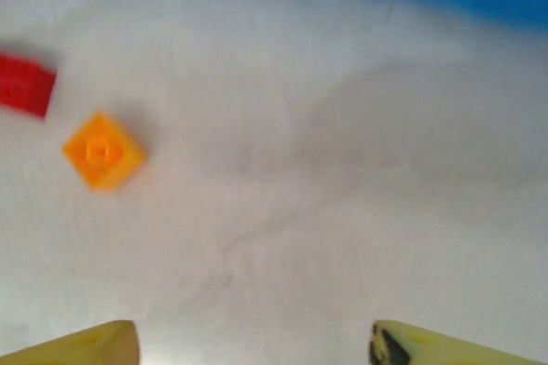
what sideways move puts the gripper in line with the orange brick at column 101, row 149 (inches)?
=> left: 3.2 in
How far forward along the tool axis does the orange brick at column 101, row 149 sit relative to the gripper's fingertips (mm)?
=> 125 mm
